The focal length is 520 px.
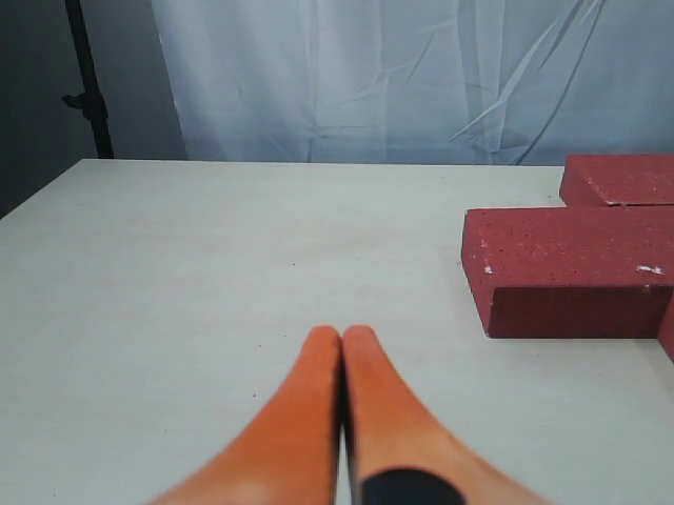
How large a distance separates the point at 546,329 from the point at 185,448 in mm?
263

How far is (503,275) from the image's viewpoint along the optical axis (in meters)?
0.38

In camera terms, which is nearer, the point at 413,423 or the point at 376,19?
the point at 413,423

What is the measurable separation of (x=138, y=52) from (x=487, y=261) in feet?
1.80

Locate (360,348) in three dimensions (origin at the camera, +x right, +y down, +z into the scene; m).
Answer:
(0.005, 0.024, 0.102)

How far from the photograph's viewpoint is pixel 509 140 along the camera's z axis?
67.7 centimetres

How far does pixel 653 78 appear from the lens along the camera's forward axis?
616 mm

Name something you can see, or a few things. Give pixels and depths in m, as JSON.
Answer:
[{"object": "dark stand", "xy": [90, 85], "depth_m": 0.730}]

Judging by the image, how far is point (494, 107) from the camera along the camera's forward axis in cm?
66.0

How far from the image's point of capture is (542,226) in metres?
0.44

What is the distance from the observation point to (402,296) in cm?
44.0

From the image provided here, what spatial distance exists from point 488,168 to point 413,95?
0.445 feet

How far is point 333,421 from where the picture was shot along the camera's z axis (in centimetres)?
8.1

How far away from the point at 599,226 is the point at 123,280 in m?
0.42

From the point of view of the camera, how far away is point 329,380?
9.0 cm

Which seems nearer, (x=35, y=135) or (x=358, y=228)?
(x=358, y=228)

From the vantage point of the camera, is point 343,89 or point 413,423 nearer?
point 413,423

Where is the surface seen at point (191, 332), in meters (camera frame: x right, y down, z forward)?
(-0.113, 0.082, 0.408)
